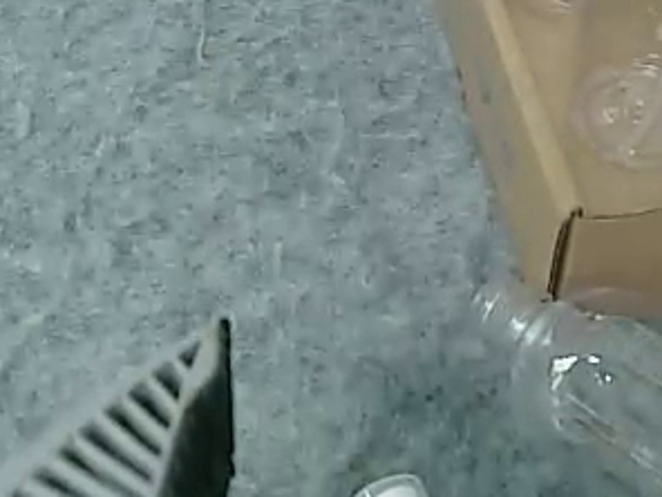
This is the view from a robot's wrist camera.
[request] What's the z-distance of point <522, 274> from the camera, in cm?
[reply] 26.3 centimeters
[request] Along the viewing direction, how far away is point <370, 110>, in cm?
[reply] 30.0 centimeters
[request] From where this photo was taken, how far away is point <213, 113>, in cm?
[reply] 30.6 centimeters
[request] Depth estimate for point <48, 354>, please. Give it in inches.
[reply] 10.3 inches
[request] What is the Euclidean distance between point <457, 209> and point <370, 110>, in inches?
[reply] 1.8 inches
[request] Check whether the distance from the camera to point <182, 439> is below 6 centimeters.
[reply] no
